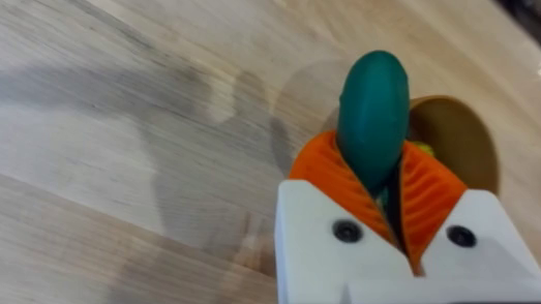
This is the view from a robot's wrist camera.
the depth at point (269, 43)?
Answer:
32.1cm
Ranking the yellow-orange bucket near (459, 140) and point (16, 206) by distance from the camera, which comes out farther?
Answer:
the yellow-orange bucket near (459, 140)
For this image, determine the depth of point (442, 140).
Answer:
37.7cm
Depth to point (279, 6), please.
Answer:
32.6cm
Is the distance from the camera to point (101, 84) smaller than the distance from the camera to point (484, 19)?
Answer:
yes
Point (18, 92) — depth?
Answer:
24.3cm
